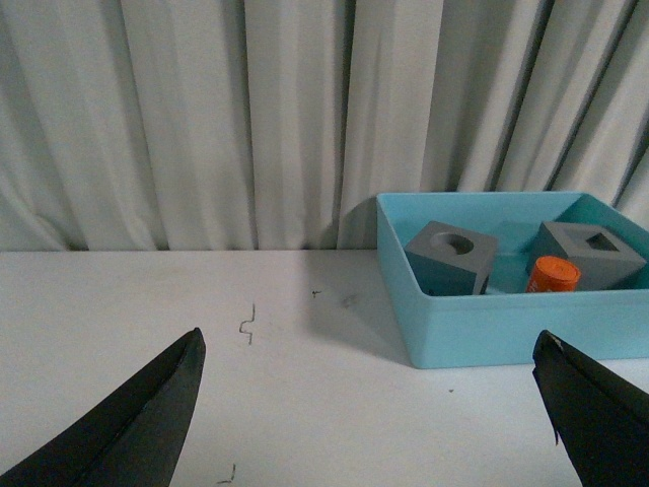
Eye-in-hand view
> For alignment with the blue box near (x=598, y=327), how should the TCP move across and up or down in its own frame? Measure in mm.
268 millimetres right, 200 millimetres down
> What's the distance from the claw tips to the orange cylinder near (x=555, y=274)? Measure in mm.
416 millimetres
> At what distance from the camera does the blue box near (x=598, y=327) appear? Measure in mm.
404 millimetres
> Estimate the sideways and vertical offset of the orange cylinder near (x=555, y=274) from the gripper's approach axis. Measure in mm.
244 millimetres right, 174 millimetres down
